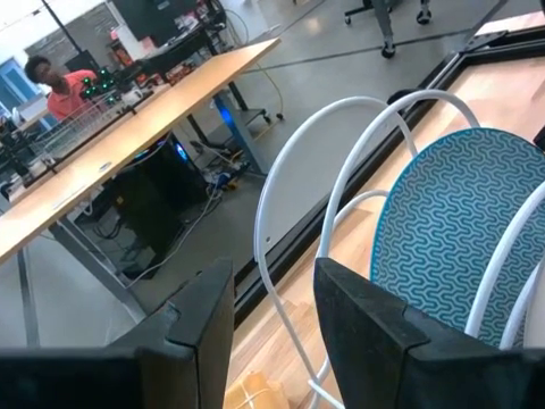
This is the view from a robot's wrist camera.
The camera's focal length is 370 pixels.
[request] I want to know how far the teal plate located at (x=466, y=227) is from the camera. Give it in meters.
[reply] It's about 0.216 m away.
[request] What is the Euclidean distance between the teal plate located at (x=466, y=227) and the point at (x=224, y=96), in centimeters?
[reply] Somewhere around 212.6 cm.
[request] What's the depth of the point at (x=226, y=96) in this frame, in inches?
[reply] Close to 87.2 in.
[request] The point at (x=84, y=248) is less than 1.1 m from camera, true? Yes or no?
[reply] No.
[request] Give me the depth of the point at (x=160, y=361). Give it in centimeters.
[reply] 3.9 cm from the camera.
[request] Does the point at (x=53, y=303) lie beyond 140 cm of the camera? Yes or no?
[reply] Yes.
